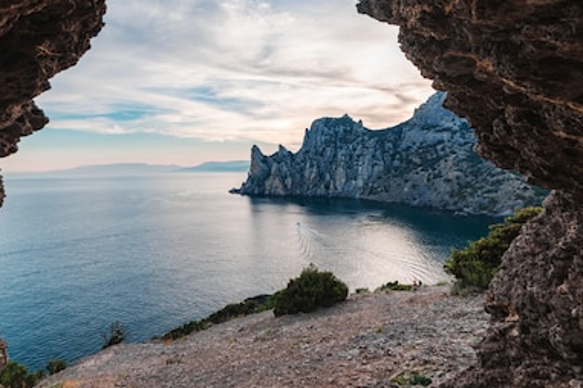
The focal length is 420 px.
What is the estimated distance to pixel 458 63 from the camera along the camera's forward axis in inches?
343

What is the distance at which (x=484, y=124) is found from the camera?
10245 mm

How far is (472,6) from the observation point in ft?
20.6

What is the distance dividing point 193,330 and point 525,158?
32.2m

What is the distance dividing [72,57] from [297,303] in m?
25.5

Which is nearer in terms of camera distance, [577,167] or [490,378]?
[577,167]

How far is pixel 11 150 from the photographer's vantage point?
374 inches

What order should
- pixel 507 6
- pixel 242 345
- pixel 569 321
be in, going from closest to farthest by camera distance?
pixel 507 6
pixel 569 321
pixel 242 345

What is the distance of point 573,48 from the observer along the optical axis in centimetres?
595

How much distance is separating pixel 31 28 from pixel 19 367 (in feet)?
102

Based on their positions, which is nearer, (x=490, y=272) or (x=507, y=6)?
(x=507, y=6)

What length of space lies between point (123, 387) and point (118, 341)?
69.7 ft

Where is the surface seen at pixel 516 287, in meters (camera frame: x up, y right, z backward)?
(-2.46, 5.99, -12.40)

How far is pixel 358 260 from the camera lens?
74500 mm

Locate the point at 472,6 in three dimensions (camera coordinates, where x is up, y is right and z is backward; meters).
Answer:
(2.79, 2.63, -6.28)

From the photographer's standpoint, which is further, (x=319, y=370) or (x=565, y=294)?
(x=319, y=370)

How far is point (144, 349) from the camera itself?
3154cm

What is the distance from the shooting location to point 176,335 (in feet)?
117

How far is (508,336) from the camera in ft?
39.4

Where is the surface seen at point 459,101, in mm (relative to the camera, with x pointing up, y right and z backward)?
(2222, 3895, -10202)

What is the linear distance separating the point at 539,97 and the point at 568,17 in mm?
1482

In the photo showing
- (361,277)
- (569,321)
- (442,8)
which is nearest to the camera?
(442,8)

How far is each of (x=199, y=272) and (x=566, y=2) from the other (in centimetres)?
6663
